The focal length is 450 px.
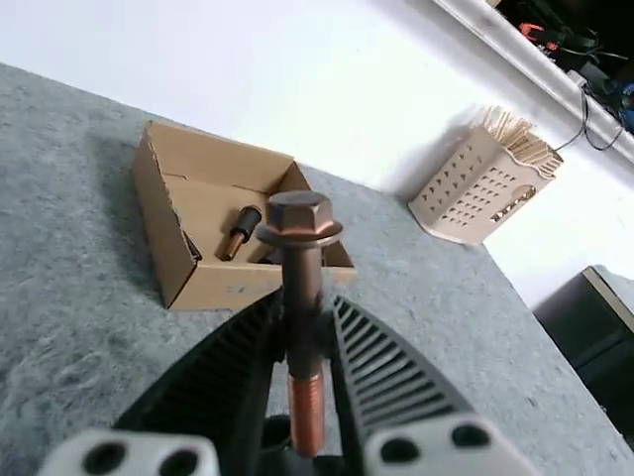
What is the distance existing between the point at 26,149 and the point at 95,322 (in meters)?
0.16

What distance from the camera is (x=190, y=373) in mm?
98

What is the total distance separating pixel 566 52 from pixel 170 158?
0.61m

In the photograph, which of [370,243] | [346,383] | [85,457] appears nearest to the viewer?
[85,457]

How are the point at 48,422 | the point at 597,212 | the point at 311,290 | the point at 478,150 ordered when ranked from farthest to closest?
1. the point at 597,212
2. the point at 478,150
3. the point at 48,422
4. the point at 311,290

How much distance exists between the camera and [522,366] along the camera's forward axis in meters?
0.56

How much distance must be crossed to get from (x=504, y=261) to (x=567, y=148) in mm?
308

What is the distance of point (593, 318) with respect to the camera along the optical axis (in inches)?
50.92

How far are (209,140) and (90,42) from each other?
0.14m

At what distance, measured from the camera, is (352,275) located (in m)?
0.38

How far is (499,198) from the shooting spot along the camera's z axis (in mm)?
695

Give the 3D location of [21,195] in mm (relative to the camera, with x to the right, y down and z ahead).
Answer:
(-199, -29, 301)

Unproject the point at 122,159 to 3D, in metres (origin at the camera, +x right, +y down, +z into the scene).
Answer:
(-0.169, -0.069, 0.389)

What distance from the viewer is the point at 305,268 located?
0.372 feet

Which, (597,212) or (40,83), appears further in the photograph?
(597,212)

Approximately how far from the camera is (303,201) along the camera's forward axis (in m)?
0.11

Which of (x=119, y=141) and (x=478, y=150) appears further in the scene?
(x=478, y=150)

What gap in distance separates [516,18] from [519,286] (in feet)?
2.31

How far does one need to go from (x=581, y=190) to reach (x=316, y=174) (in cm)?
62.9

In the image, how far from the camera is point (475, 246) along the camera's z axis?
0.77 metres

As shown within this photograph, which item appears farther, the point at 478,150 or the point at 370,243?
the point at 478,150

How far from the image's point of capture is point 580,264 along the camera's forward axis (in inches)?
47.16

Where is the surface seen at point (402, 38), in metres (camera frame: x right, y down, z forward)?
(0.099, -0.232, 0.521)
